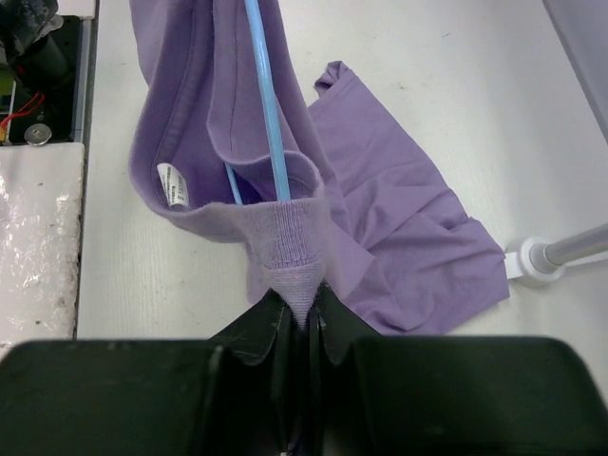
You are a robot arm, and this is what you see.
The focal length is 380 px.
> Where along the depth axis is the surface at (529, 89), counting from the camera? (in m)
approximately 0.550 metres
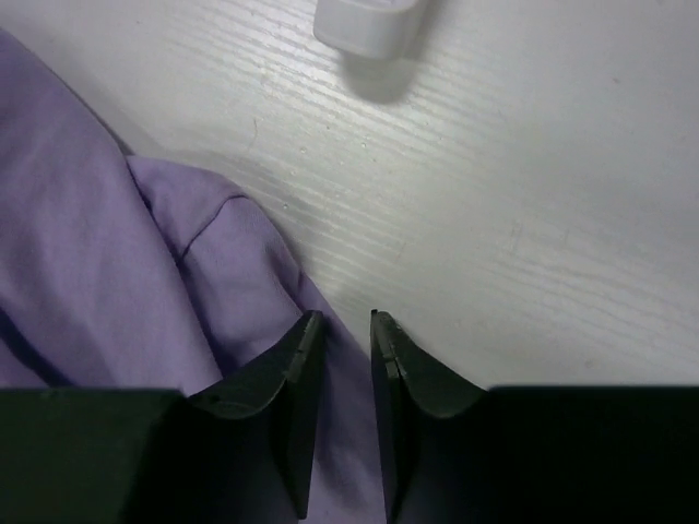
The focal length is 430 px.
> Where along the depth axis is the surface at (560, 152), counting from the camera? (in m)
approximately 0.141 metres
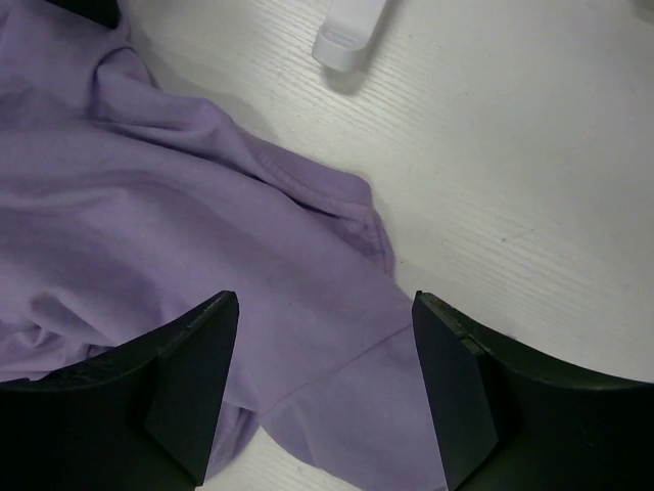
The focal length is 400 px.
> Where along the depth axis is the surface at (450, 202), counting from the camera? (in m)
approximately 0.248 metres
